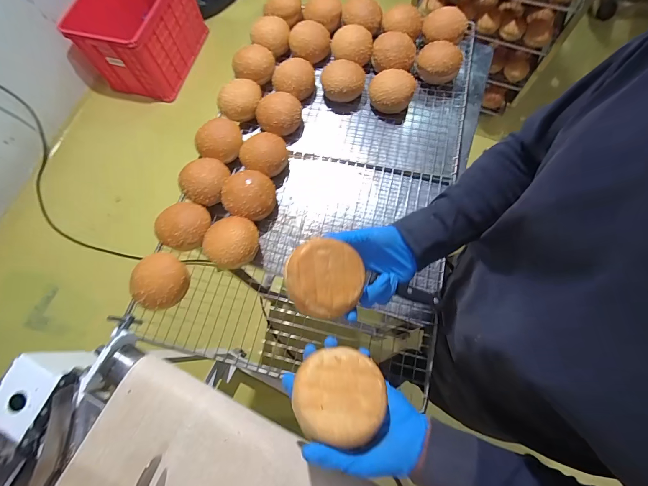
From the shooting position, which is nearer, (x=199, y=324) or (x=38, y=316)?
(x=199, y=324)

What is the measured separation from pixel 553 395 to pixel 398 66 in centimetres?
66.7

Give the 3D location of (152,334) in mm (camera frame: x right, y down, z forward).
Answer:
(-298, 158, 534)

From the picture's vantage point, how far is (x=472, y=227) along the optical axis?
0.395 m

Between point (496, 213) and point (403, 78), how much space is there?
0.397 m

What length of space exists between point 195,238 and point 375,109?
0.463 metres

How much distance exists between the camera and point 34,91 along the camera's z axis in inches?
59.87

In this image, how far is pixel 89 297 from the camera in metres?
1.454

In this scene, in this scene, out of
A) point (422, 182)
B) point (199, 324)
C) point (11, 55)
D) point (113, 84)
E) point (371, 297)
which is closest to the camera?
point (371, 297)

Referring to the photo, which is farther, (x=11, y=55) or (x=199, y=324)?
(x=11, y=55)

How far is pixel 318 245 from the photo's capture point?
0.361m

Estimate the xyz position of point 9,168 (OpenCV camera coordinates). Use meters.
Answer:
(-1.558, -0.370, 1.524)

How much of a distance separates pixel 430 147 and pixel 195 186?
0.480 m

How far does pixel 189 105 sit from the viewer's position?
6.413 ft

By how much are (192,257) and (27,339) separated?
6.207 ft

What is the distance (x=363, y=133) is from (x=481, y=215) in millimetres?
364

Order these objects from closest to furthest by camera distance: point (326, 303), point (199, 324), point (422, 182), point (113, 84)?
1. point (326, 303)
2. point (199, 324)
3. point (422, 182)
4. point (113, 84)

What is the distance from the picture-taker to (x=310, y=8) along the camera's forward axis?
725 millimetres

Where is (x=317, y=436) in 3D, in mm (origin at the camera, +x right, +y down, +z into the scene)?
(-6, 184, 293)

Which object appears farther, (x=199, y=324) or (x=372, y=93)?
(x=372, y=93)

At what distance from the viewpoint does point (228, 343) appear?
1.726ft

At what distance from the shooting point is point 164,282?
0.514 m

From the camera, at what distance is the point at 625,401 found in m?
0.185
